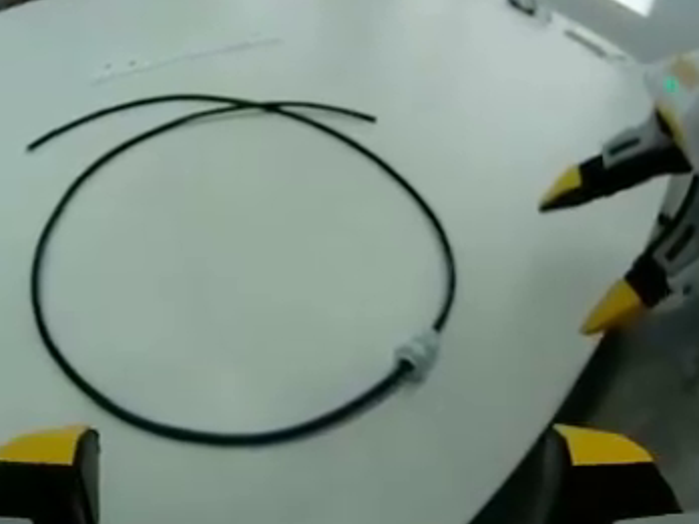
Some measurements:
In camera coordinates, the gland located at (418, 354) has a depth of 0.25 meters.
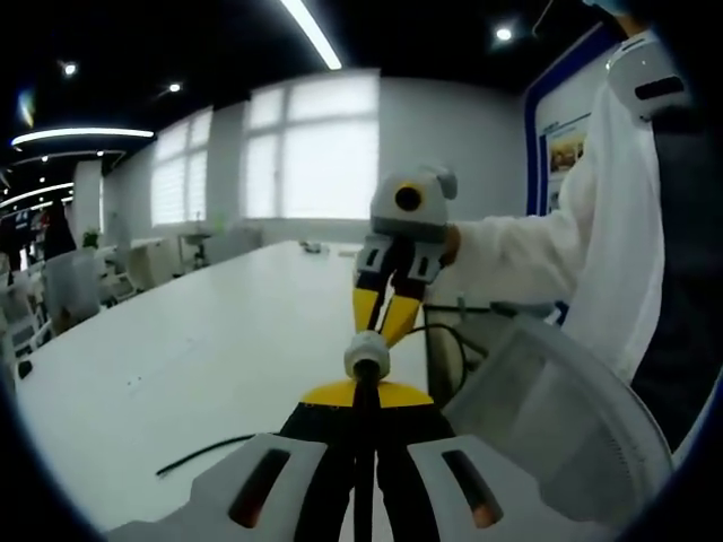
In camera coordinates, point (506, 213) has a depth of 2.09 meters.
